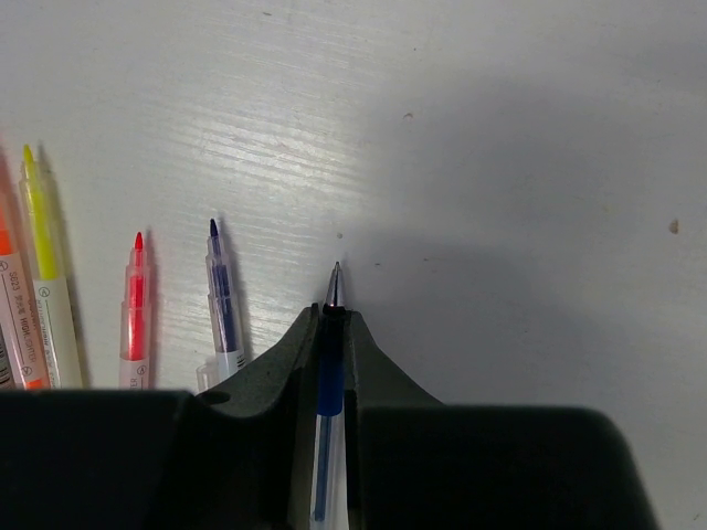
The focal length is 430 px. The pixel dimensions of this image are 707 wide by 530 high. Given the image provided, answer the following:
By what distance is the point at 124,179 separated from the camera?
14.7 cm

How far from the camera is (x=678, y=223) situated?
0.136 m

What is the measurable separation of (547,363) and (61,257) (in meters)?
0.177

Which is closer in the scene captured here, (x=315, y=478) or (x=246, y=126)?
(x=315, y=478)

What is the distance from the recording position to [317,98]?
0.447ft

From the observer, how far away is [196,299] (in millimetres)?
155

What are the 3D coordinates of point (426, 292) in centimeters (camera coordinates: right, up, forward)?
(2.6, -0.8, 14.8)

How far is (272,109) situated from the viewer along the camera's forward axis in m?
0.138

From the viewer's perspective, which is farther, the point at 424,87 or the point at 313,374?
the point at 424,87

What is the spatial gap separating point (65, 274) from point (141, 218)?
3.8 cm

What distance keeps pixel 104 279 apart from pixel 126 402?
142mm

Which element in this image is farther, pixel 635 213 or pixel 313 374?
pixel 635 213

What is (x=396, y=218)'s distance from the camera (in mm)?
143

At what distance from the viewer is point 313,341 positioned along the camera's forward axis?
11.1cm

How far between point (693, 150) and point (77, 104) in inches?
7.75

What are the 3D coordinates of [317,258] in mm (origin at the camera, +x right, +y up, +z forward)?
(-12, 3, 148)

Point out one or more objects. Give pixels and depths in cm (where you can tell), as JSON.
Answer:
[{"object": "tabletop", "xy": [497, 166], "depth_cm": 13.7}, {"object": "blue ballpoint", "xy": [329, 387]}]

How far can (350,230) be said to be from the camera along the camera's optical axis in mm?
145
